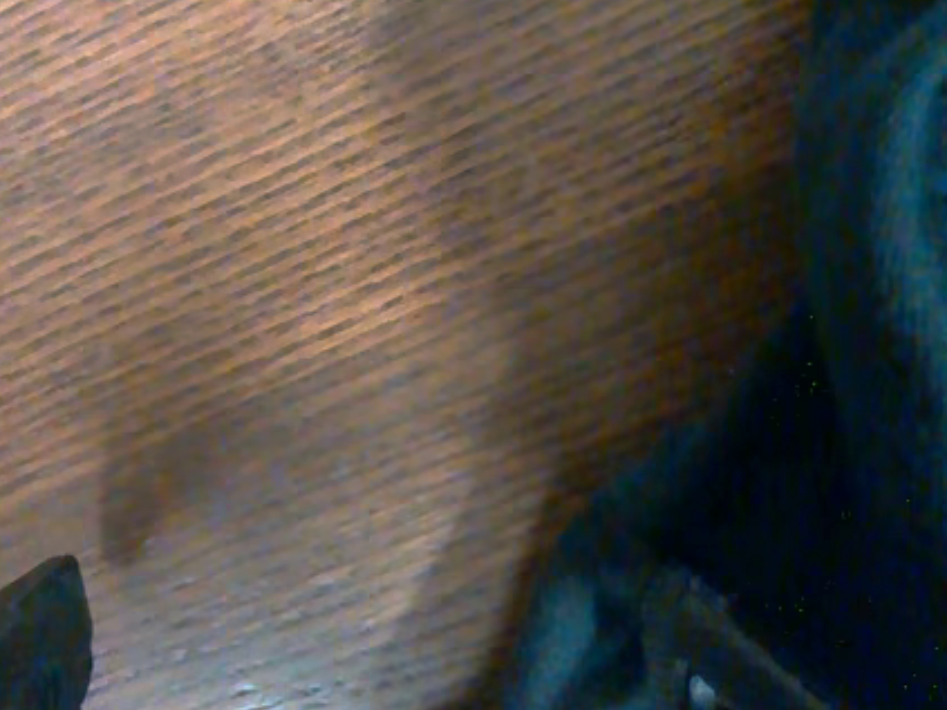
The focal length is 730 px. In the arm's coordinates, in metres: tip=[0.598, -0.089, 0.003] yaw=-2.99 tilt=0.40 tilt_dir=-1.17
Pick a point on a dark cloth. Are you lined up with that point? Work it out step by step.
Dark cloth: at (829, 464)
Where the gripper would land: (369, 574)
Offset right in the image ≈ 0.059 m
Offset up in the image ≈ 0.017 m
Image right, in the arm's axes = (cos(yaw), sin(yaw)) = (cos(-2.99), sin(-2.99)) = (-0.989, -0.151)
Image up, in the arm's axes = (-sin(yaw), cos(yaw)) = (0.151, -0.989)
Move = offset right × image right + offset up × image up = 0.059 × (-0.989, -0.151) + 0.017 × (0.151, -0.989) = (-0.056, -0.026) m
New position = tip + move = (0.598, -0.089) + (-0.056, -0.026) = (0.542, -0.115) m
Distance to move = √((-0.056)² + (-0.026)²) = 0.062 m
Lined up (within 0.02 m)? 0.062 ≥ 0.02, so no
